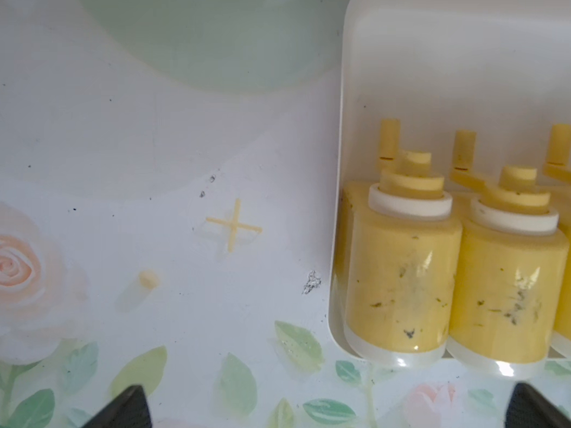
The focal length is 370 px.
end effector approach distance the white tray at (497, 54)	16 centimetres
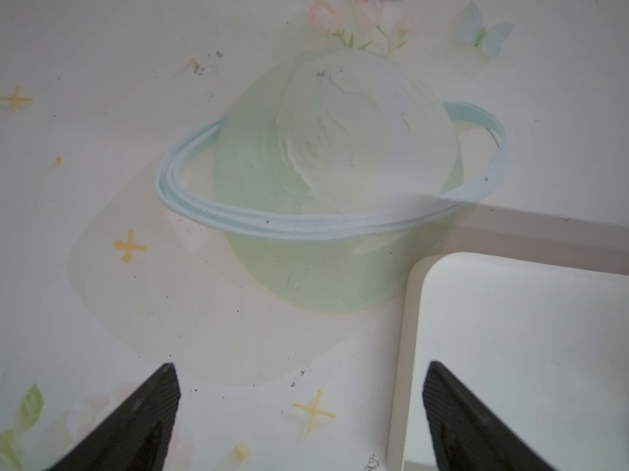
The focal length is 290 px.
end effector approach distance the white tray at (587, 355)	9 centimetres
